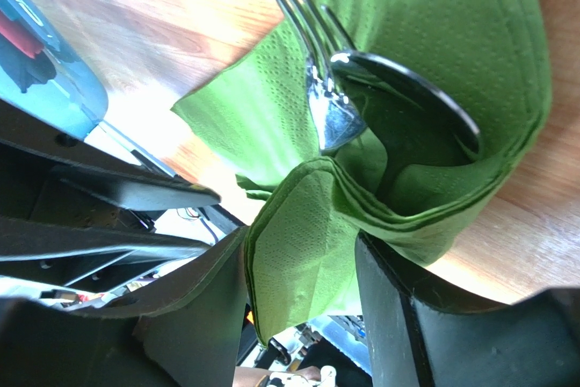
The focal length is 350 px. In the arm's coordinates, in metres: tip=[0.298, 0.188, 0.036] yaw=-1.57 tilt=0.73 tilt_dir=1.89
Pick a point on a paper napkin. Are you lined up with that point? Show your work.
Paper napkin: pixel (311, 217)
Where the gripper would land, going straight down: (302, 232)
Offset right in the picture ≈ 0.004 m
Offset up in the picture ≈ 0.015 m
Picture right, in the arm's axes = (cos(yaw), sin(yaw)) = (cos(-1.57), sin(-1.57)) = (0.001, -1.000)
Picture up, in the arm's axes = (-sin(yaw), cos(yaw)) = (1.000, 0.001)
Move = offset right * picture right + offset up * picture up = 0.004 * (0.001, -1.000) + 0.015 * (1.000, 0.001) = (0.015, -0.004) m
Goal = tip + move = (0.298, 0.188) + (0.015, -0.004) = (0.313, 0.184) m
Distance to move = sqrt(0.015^2 + (-0.004)^2) = 0.016 m
Lined up (within 0.02 m)? 0.016 < 0.02, so yes
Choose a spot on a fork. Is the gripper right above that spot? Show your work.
Fork: pixel (329, 109)
Where the gripper would land, going straight down: (302, 232)
Offset right in the picture ≈ -0.003 m
Offset up in the picture ≈ 0.060 m
Picture right, in the arm's axes = (cos(yaw), sin(yaw)) = (cos(-1.57), sin(-1.57)) = (0.001, -1.000)
Picture up, in the arm's axes = (-sin(yaw), cos(yaw)) = (1.000, 0.001)
Move = offset right * picture right + offset up * picture up = -0.003 * (0.001, -1.000) + 0.060 * (1.000, 0.001) = (0.060, 0.003) m
Goal = tip + move = (0.298, 0.188) + (0.060, 0.003) = (0.358, 0.191) m
Distance to move = sqrt(0.060^2 + 0.003^2) = 0.060 m
Lined up (within 0.02 m)? 0.060 >= 0.02, so no
